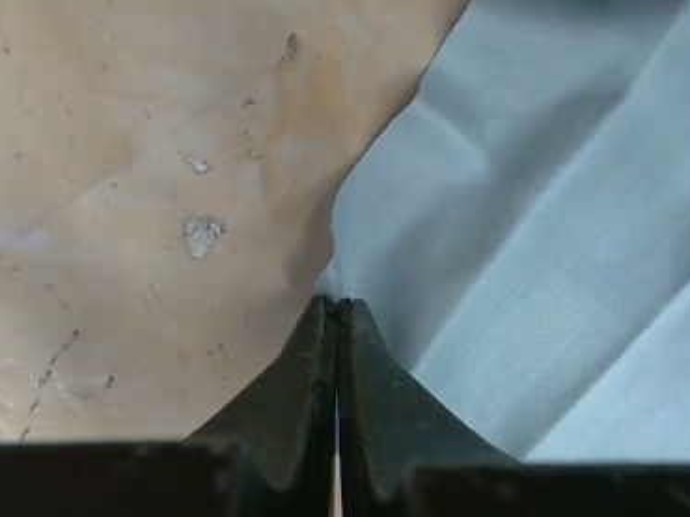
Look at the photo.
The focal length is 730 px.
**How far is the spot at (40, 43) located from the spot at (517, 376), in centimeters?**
Roughly 12.3 cm.

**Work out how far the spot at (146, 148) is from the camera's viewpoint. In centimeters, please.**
Estimated at 14.9 cm.

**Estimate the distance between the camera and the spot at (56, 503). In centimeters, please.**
That's 3.3 cm.

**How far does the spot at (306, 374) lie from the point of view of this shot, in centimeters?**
It's about 10.5 cm away.

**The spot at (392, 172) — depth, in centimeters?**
15.5 cm or so.

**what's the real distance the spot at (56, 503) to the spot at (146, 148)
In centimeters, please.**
Estimated: 12.4 cm.

